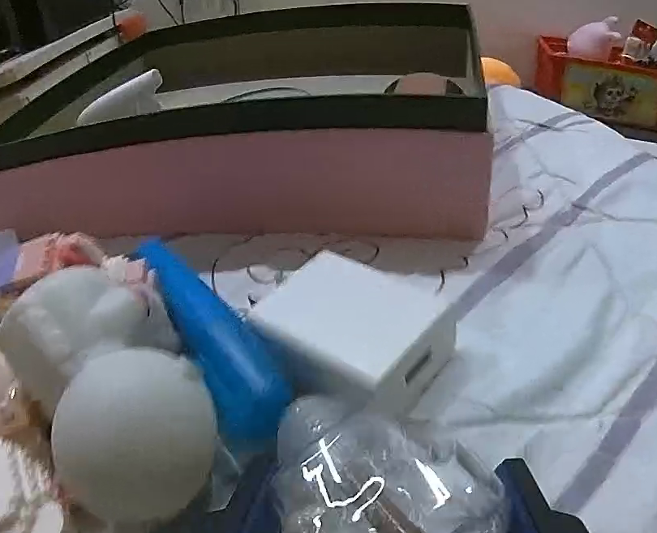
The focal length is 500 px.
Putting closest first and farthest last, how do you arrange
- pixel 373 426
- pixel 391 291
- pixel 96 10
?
pixel 373 426 < pixel 391 291 < pixel 96 10

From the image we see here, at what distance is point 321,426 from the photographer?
113mm

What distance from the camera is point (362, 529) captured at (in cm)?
9.3

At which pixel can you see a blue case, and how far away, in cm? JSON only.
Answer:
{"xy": [225, 341], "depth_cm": 12.3}

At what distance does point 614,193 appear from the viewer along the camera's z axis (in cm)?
20.6

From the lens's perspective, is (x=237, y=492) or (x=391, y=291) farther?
(x=391, y=291)

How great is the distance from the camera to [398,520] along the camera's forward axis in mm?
92

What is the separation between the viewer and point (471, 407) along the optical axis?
0.128 m

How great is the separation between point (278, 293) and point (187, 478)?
62 millimetres

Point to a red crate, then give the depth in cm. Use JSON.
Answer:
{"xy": [614, 82], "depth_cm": 96.6}

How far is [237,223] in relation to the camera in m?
0.211

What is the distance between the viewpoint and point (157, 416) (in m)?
0.101

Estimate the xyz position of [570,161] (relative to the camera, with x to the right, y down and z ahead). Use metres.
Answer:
(0.122, -0.058, 0.233)

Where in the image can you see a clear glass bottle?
[387,521]

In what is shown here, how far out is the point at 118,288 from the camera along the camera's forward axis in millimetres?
127

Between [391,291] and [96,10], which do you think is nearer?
[391,291]

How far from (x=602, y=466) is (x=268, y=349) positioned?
3.78 inches

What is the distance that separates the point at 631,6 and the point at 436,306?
4.421ft

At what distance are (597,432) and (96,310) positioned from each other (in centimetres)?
13.5

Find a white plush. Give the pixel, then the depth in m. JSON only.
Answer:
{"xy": [127, 424], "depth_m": 0.100}

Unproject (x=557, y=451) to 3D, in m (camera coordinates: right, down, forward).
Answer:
(0.058, 0.046, 0.112)

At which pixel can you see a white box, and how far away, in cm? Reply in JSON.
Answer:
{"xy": [362, 333], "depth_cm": 13.0}
